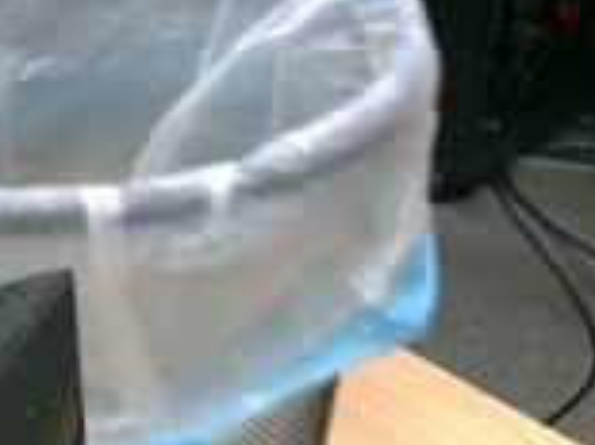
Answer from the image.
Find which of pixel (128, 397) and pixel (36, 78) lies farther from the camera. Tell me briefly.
Checking pixel (128, 397) against pixel (36, 78), the farther from the camera turns out to be pixel (36, 78).
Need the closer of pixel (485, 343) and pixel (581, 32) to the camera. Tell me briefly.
Measured from the camera, the closer of pixel (485, 343) and pixel (581, 32) is pixel (485, 343).
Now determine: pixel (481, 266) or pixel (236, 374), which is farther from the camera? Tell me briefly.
Out of pixel (481, 266) and pixel (236, 374), the one further from the camera is pixel (481, 266).
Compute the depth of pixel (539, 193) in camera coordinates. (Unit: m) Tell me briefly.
Relative to the camera, pixel (539, 193) sits at a depth of 1.92 m.
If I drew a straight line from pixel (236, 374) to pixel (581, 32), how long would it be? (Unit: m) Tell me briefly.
The Euclidean distance from pixel (236, 374) to pixel (581, 32) measures 1.99 m.
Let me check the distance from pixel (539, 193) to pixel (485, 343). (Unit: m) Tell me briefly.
distance from pixel (539, 193) to pixel (485, 343) is roughly 0.55 m
